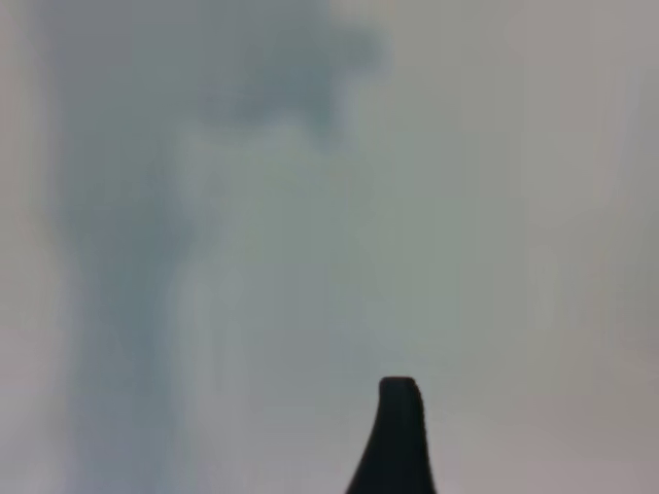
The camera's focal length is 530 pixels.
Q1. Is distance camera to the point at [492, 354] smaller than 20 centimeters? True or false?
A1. false

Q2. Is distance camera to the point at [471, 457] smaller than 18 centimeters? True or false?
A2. false

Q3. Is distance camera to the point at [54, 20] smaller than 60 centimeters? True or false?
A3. true

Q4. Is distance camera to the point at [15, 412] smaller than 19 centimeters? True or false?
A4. false

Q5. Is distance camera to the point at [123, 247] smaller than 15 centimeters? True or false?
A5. false

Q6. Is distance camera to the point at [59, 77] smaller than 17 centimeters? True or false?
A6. false

